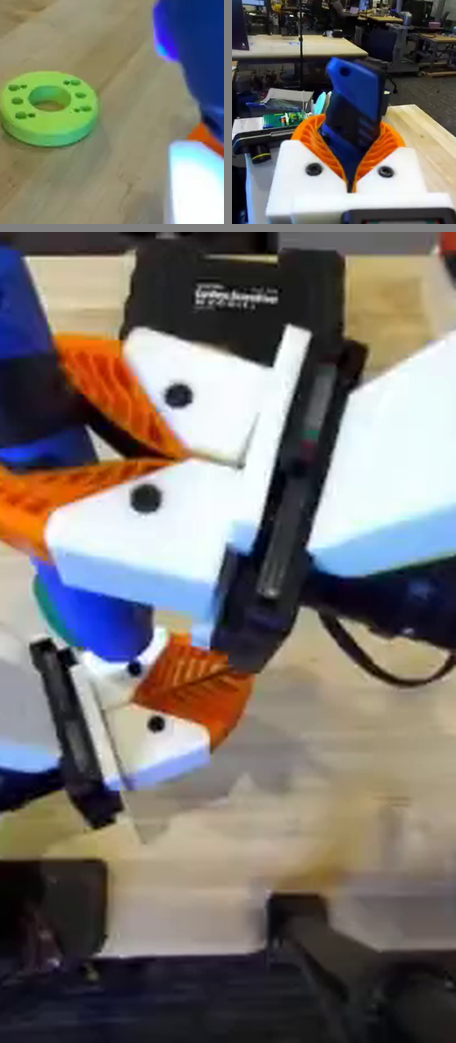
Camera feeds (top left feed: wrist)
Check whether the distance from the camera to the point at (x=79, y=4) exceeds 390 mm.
yes
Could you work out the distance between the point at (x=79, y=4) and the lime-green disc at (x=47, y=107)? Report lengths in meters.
0.223 m
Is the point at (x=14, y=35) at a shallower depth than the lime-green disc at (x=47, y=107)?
no
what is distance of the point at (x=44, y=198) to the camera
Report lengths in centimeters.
33.9 cm
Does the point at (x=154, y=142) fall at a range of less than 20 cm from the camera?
no
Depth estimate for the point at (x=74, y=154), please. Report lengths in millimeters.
377 mm
